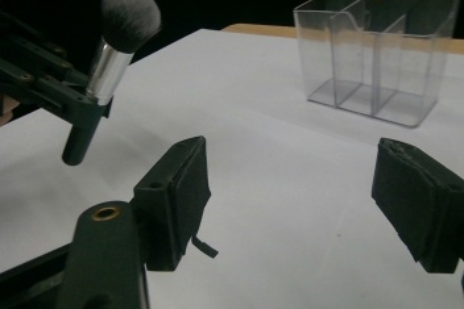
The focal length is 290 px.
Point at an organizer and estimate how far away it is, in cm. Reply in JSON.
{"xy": [375, 36], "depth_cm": 23.2}
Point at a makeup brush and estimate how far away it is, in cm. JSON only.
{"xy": [129, 9], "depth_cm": 16.9}
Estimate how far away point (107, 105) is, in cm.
21.9
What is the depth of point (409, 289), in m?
0.16
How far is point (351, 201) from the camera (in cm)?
21.5
